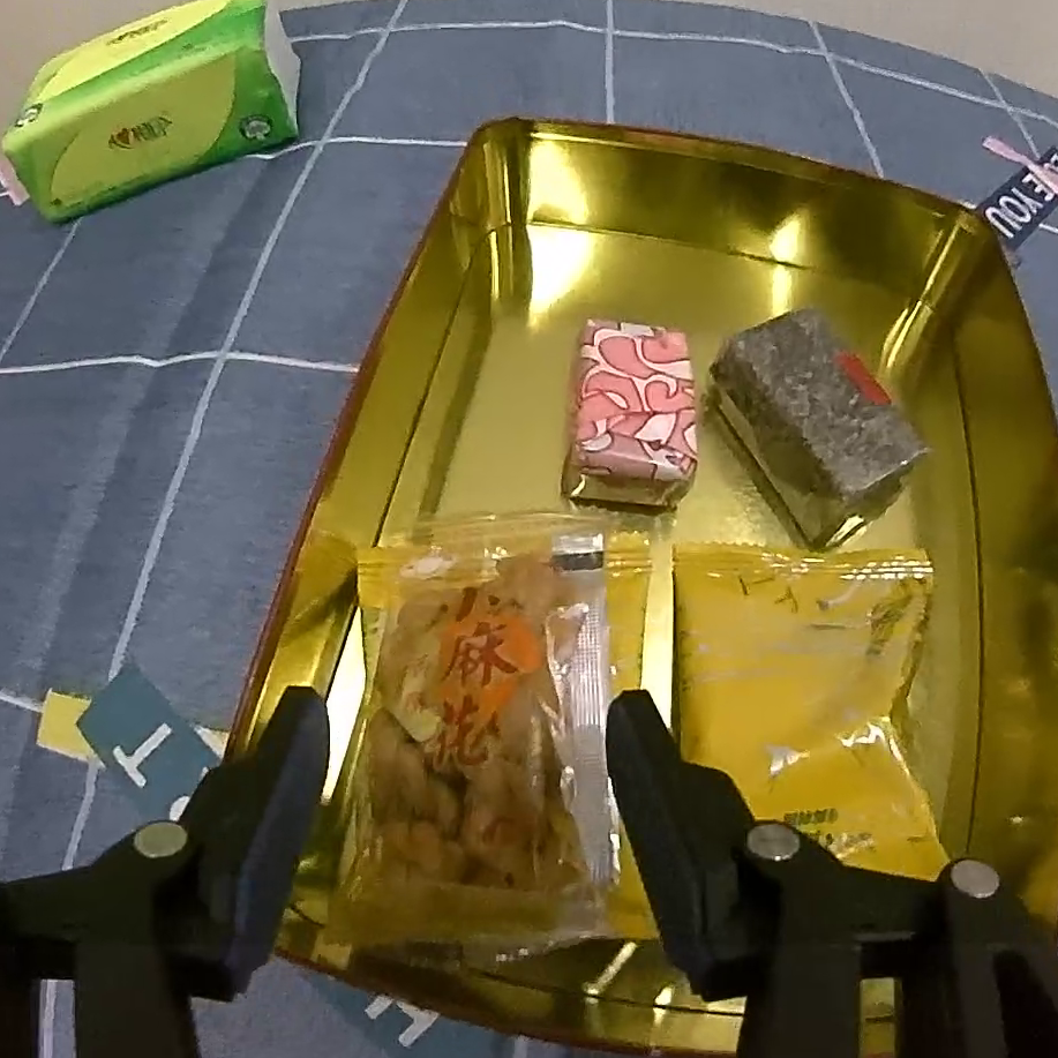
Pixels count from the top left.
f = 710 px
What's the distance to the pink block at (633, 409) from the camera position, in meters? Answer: 0.176 meters
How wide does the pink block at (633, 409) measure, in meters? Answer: 0.032 meters
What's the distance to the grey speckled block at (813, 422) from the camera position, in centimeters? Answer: 16.7 centimeters
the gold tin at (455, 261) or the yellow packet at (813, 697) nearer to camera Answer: the yellow packet
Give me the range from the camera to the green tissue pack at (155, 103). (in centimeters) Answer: 25.0 centimeters
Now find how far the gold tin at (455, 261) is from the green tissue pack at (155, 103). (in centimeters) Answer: 17.4 centimeters
